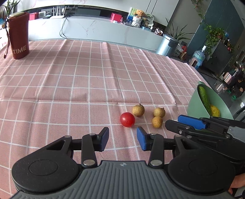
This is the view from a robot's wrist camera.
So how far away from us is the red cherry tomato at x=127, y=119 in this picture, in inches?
8.1
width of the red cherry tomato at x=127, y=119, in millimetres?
28
